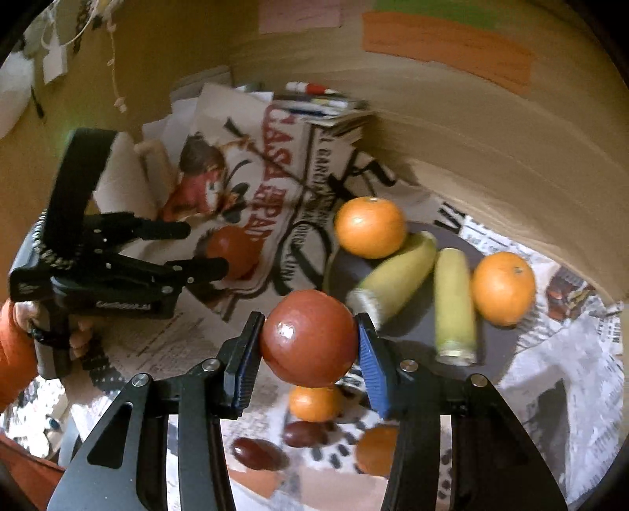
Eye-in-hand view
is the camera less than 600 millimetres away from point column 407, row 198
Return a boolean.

true

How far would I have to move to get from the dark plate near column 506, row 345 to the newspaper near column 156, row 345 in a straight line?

297 millimetres

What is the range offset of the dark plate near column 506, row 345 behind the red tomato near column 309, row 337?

53 millimetres

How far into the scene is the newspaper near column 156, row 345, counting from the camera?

164 millimetres

